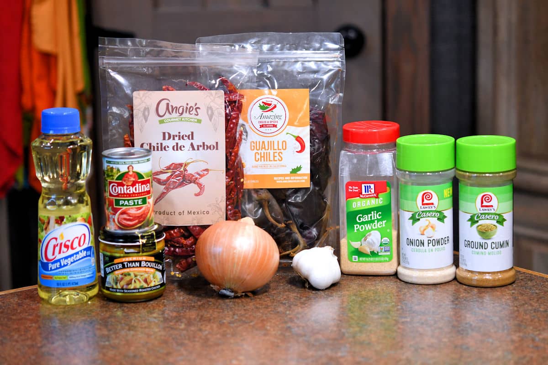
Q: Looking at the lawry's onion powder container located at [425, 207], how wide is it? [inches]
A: 2.2
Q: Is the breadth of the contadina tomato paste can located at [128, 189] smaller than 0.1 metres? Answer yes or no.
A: yes
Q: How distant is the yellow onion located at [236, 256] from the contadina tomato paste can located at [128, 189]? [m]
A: 0.131
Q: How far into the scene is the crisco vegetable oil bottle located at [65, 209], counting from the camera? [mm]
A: 1044
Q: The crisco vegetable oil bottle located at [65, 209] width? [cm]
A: 5.3
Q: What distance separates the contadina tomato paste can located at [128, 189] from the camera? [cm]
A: 103.0
